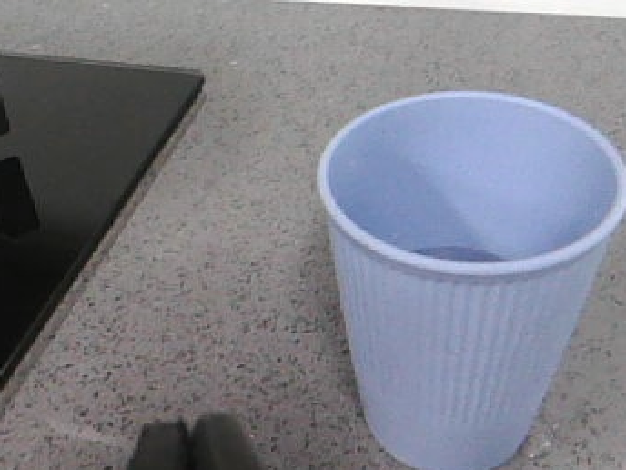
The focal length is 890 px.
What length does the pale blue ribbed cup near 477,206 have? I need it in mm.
116
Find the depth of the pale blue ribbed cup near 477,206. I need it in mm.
295
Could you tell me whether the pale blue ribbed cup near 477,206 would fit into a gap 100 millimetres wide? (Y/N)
Y
